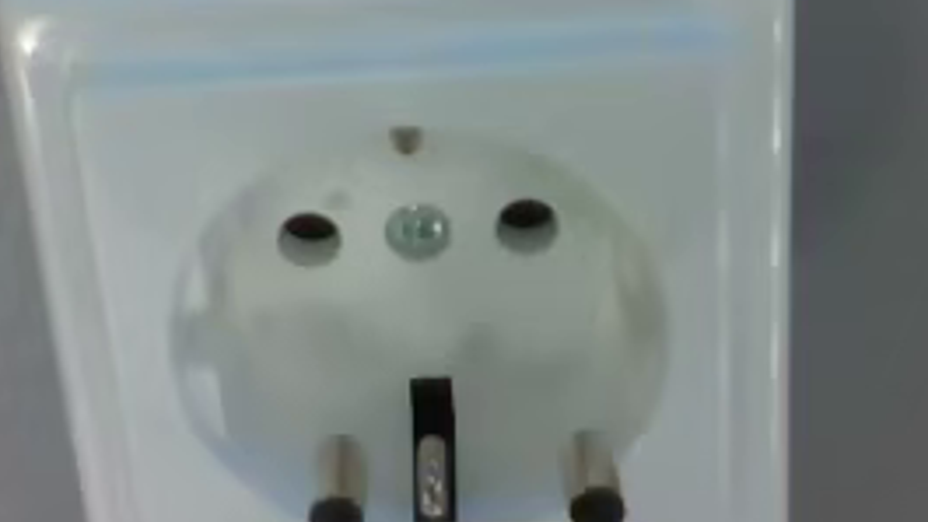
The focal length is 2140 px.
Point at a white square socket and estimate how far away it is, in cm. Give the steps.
Pixel: (397, 57)
Endpoints: (29, 197), (791, 155)
Apparent span = √((791 − 29)² + (197 − 155)²) = 763 px
Physical span ≈ 5.9 cm
Distance = focal length × physical span ÷ apparent span = 2140 × 5.9 ÷ 763 = 16.5 cm
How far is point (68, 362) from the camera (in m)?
0.178
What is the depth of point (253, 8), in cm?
16.2
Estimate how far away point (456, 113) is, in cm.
16.2
